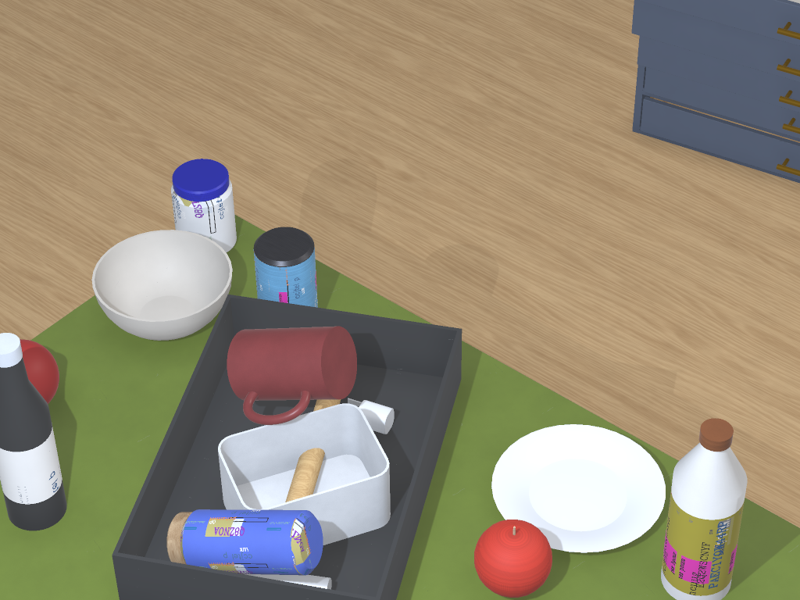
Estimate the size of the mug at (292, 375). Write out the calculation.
Physical span: about 13.1 cm
Opposite edges: (228, 378), (356, 373)
Span in pixels = sqrt((356 - 228)^2 + (378 - 373)^2) = 128 px
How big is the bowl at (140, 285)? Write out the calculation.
Physical span: about 15.3 cm
Opposite edges: (92, 285), (230, 285)
Span in pixels = 230 - 92 = 138 px
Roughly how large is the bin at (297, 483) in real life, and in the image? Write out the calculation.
Physical span: about 17.0 cm
Opposite edges: (224, 505), (386, 458)
Span in pixels = sqrt((386 - 224)^2 + (505 - 458)^2) = 169 px
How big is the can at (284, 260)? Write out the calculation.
Physical span: about 8.3 cm
Opposite edges: (283, 226), (287, 302)
Span in pixels = sqrt((287 - 283)^2 + (302 - 226)^2) = 76 px
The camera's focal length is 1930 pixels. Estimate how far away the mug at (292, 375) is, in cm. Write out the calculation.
Depth = focal length * physical span / span in pixels = 1930 * 13.1 / 128 = 197.5 cm
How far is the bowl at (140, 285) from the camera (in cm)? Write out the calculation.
Depth = focal length * physical span / span in pixels = 1930 * 15.3 / 138 = 214.0 cm
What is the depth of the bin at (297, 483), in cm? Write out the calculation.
Depth = focal length * physical span / span in pixels = 1930 * 17.0 / 169 = 194.1 cm
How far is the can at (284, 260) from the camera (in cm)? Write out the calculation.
Depth = focal length * physical span / span in pixels = 1930 * 8.3 / 76 = 210.8 cm
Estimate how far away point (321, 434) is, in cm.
198.4
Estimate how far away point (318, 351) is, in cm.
192.6
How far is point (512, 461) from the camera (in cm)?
199.6
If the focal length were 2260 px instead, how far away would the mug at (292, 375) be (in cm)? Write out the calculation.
Depth = focal length * physical span / span in pixels = 2260 * 13.1 / 128 = 231.3 cm
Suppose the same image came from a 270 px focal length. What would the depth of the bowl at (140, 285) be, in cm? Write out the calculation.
Depth = focal length * physical span / span in pixels = 270 * 15.3 / 138 = 29.9 cm
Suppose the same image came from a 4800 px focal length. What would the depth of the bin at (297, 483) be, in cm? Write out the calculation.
Depth = focal length * physical span / span in pixels = 4800 * 17.0 / 169 = 482.8 cm
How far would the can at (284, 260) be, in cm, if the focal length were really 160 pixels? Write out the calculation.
Depth = focal length * physical span / span in pixels = 160 * 8.3 / 76 = 17.5 cm
